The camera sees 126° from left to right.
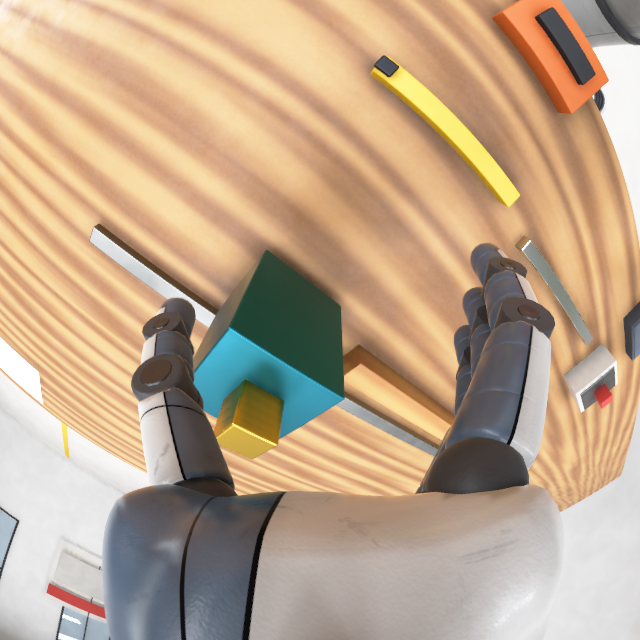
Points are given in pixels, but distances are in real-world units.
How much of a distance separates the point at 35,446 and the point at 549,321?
6.234 meters

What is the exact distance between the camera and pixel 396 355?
371 millimetres

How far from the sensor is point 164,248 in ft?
0.950

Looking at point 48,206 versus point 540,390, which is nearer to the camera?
point 540,390

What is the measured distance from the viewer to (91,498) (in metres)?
3.276

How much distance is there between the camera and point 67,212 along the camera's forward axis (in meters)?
0.255

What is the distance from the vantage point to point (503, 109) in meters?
0.188

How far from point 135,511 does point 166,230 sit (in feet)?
1.008

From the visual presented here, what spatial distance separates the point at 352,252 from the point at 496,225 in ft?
0.529

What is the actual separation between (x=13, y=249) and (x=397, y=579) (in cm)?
58.9

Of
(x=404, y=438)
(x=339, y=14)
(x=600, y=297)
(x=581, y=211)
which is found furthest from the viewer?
(x=404, y=438)

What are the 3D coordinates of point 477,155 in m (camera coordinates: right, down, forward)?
(0.140, -0.146, 0.205)

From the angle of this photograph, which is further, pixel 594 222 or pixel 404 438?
pixel 404 438

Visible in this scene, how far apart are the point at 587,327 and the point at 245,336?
0.505 m

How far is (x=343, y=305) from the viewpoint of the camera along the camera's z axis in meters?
0.328

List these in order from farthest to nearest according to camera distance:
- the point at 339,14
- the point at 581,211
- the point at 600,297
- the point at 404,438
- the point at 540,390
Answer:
the point at 404,438 → the point at 600,297 → the point at 581,211 → the point at 339,14 → the point at 540,390

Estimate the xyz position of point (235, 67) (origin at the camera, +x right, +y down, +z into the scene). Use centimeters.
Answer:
(-7.5, -22.3, 18.2)

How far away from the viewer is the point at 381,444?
1.661 ft

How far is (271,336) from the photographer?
0.197 metres

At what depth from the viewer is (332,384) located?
211 millimetres

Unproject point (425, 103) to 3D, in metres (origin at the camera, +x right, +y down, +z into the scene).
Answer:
(0.087, -0.179, 0.183)
